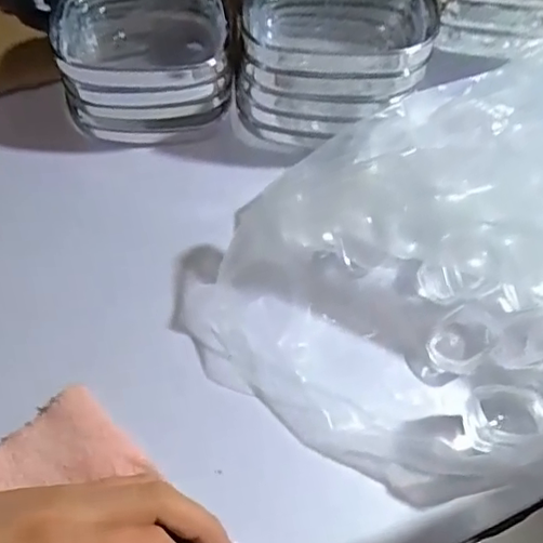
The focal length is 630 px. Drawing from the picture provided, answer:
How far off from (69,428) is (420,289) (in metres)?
0.237

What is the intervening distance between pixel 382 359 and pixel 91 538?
21.2 cm

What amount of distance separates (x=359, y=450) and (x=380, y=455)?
12 mm

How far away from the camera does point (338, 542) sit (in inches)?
12.96

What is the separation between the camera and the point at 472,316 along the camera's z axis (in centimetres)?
40.2

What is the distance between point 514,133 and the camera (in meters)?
0.460

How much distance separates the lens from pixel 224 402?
367 mm

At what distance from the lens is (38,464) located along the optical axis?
32.5cm

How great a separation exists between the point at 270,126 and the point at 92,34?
153 mm

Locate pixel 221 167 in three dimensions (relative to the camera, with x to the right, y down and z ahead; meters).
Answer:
(-0.038, -0.068, 0.466)

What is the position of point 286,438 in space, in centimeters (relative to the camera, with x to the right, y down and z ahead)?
(0.8, 9.9, 35.4)

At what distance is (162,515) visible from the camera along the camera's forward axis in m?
0.268

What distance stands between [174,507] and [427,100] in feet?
0.985

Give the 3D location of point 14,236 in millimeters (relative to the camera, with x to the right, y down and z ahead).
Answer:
(-213, -25, 513)

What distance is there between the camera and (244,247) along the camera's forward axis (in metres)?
0.421

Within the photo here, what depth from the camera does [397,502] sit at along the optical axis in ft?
1.123

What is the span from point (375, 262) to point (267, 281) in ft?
0.240

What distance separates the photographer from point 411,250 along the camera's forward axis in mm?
428
